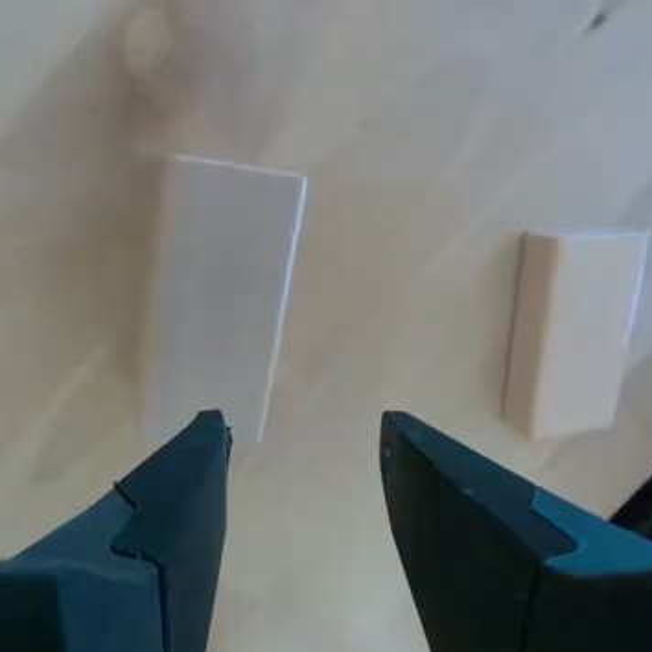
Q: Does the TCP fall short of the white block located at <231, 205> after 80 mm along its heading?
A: Nope.
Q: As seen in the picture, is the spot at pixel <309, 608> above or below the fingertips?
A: Below.
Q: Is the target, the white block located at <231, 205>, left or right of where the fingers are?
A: Left.
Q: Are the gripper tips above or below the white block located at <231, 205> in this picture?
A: Below.
